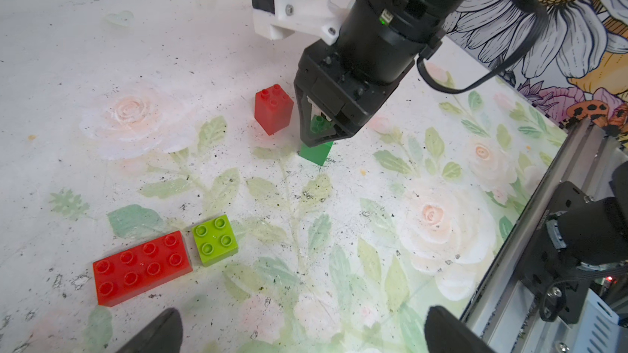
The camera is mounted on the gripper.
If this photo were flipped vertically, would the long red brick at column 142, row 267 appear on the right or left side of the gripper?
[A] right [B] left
[B]
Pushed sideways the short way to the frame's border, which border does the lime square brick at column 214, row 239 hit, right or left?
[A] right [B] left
[B]
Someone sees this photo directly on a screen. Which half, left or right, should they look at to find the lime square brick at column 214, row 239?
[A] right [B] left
[B]
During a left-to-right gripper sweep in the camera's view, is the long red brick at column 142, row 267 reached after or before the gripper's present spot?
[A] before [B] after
[A]
